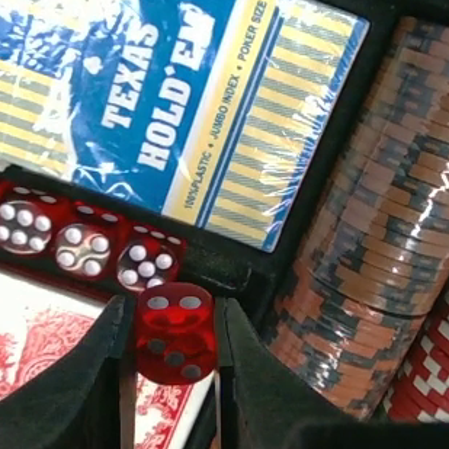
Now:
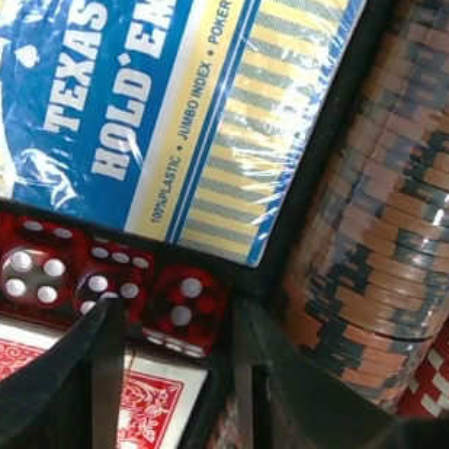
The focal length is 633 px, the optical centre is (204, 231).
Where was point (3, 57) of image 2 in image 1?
[74, 65]
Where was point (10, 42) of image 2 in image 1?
[80, 54]
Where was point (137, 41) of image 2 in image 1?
[180, 56]
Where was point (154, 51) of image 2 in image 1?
[194, 65]
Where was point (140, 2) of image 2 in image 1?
[184, 25]
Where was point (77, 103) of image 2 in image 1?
[130, 105]
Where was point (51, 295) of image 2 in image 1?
[96, 269]
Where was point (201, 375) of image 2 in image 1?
hidden
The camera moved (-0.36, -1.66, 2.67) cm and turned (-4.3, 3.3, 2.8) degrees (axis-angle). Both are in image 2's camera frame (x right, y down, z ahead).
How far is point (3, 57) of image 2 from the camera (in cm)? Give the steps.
Same point in image 1: (74, 65)
Lens distortion: small
Corrected for the turn = (74, 65) rotated by (4.3, -3.3, -2.8) degrees = (23, 18)
Disparity in y = 18 − 57 = -39 px
Pixels from centre = 18 − 231 = -213 px
Depth = (focal length × move down − pixels from centre × move ahead) ÷ disparity = (633 × (-1.66) − (-213) × 2.67) ÷ (-39) = (-1050.78 − (-568.71)) ÷ (-39) = -482.07 ÷ (-39) = 12.4 cm
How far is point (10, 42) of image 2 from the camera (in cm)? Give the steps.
Same point in image 1: (80, 54)
Lens distortion: small
Corrected for the turn = (80, 54) rotated by (4.3, -3.3, -2.8) degrees = (28, 6)
Disparity in y = 6 − 42 = -36 px
Pixels from centre = 6 − 231 = -225 px
Depth = (focal length × move down − pixels from centre × move ahead) ÷ disparity = (633 × (-1.66) − (-225) × 2.67) ÷ (-36) = (-1050.78 − (-600.75)) ÷ (-36) = -450.03 ÷ (-36) = 12.5 cm
